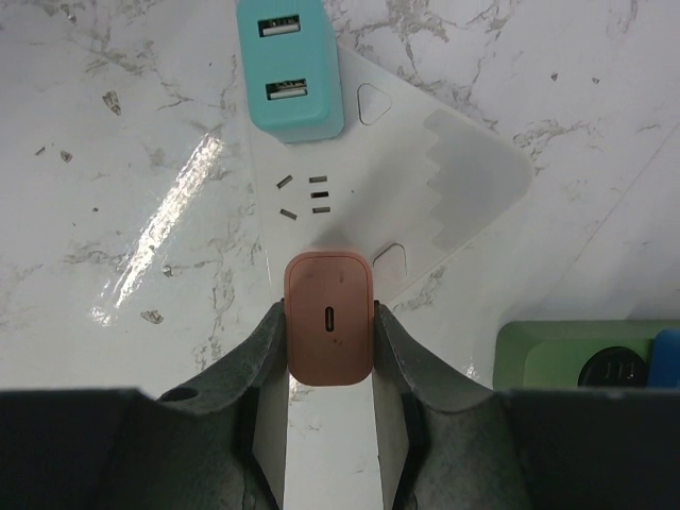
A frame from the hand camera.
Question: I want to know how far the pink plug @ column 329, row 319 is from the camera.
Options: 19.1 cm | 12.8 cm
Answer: 12.8 cm

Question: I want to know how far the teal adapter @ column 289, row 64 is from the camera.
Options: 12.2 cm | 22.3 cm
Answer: 12.2 cm

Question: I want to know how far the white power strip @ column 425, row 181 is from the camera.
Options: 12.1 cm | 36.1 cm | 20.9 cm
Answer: 20.9 cm

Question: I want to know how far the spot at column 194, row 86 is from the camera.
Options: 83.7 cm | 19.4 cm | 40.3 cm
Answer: 19.4 cm

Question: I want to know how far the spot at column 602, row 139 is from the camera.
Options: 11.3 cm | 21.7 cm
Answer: 21.7 cm

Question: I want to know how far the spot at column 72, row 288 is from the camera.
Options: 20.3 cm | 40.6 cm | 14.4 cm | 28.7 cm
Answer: 20.3 cm

